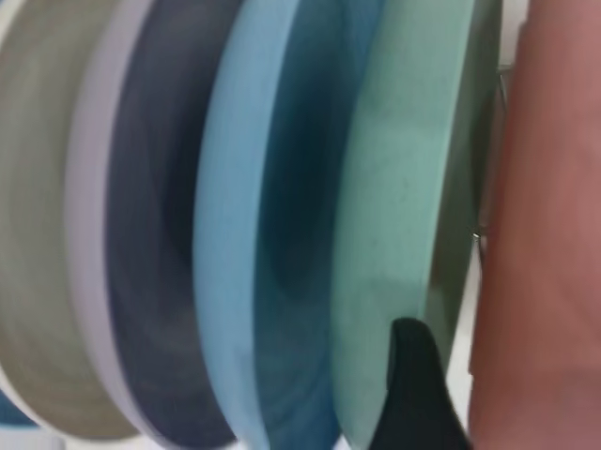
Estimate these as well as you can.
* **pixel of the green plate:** (404, 187)
